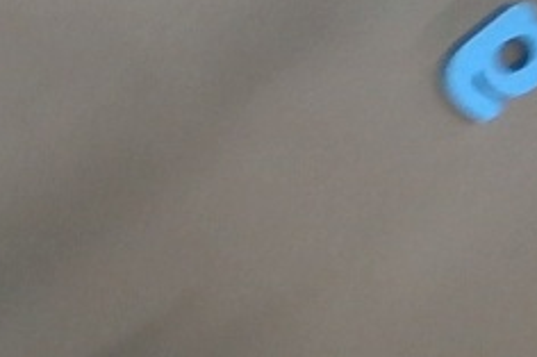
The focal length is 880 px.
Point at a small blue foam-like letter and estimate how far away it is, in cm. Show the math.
Position in the image: (481, 80)
Opposite edges: (474, 30), (525, 93)
Size in pixels = sqrt((525 - 474)^2 + (93 - 30)^2) = 81 px
Actual size ≈ 2.4 cm
Distance = focal length * actual size / size in pixels = 880 * 2.4 / 81 = 26.1 cm
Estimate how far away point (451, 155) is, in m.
0.270
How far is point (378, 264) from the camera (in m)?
0.277
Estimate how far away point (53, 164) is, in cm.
27.5
